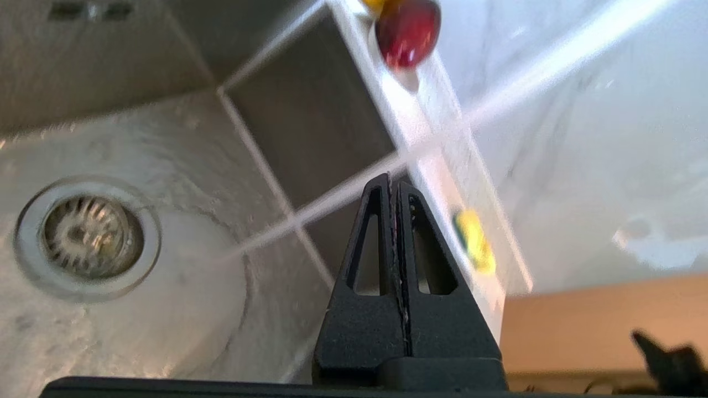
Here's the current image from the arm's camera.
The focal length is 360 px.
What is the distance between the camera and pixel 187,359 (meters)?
approximately 0.368 m
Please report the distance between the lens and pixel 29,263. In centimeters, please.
approximately 29.4 cm
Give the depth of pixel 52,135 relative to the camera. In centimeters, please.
approximately 33.1 cm
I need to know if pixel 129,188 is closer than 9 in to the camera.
no
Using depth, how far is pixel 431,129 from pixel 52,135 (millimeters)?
approximately 445 mm
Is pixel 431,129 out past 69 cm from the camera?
no
